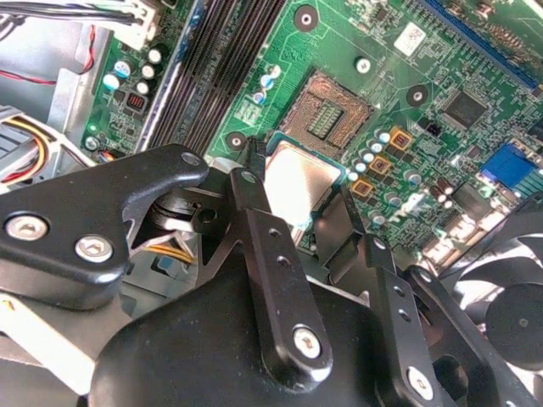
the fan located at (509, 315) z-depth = 15.0 cm
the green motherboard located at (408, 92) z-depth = 18.5 cm
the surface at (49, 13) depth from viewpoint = 12.0 cm
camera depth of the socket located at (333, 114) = 19.1 cm
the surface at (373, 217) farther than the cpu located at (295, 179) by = 7.4 cm
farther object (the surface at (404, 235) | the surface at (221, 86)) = the surface at (404, 235)
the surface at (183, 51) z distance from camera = 15.7 cm
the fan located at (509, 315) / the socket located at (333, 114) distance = 13.0 cm
